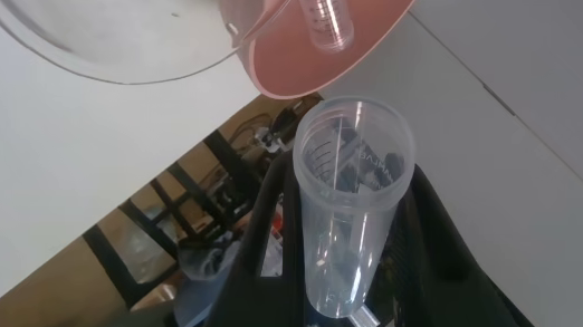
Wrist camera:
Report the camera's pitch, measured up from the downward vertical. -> around 75°
